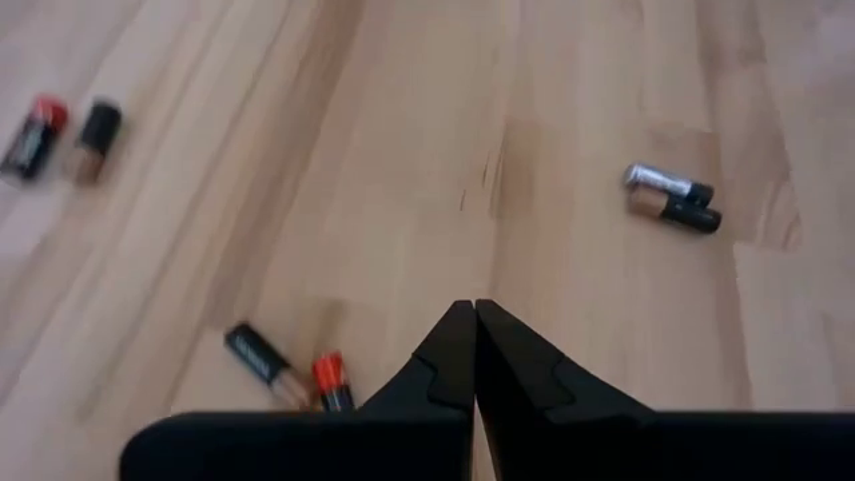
To wedge a folded napkin into the gap between the silver battery at pixel (643,174) and the red-and-black battery at pixel (327,368), which side of the red-and-black battery at pixel (327,368) should it go against, from the camera's view: left or right?
1) left 2) right
Answer:
2
If you flipped this picture across its vertical axis, on which side of the silver battery at pixel (643,174) would the red-and-black battery at pixel (327,368) be: left or right?
1) left 2) right
Answer:
2
